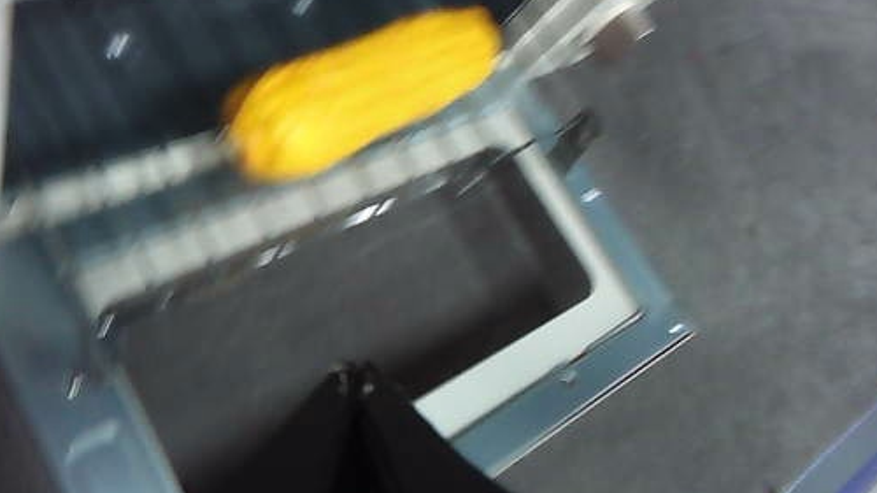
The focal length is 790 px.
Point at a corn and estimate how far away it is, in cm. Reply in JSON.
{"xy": [360, 90], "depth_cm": 28.4}
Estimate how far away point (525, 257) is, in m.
0.430
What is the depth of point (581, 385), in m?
0.357
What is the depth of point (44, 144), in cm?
32.3
